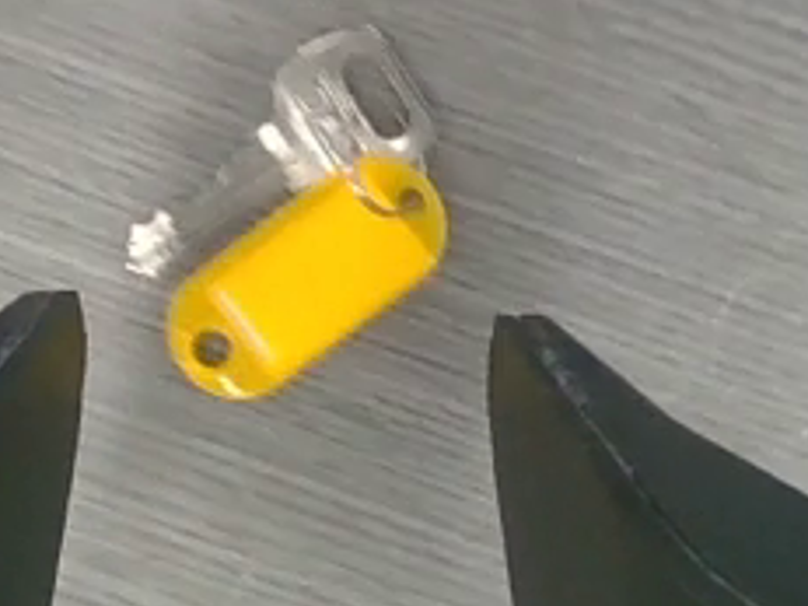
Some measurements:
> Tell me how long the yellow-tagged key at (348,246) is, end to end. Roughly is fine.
2 in
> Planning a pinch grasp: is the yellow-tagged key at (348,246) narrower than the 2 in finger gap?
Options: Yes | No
Yes
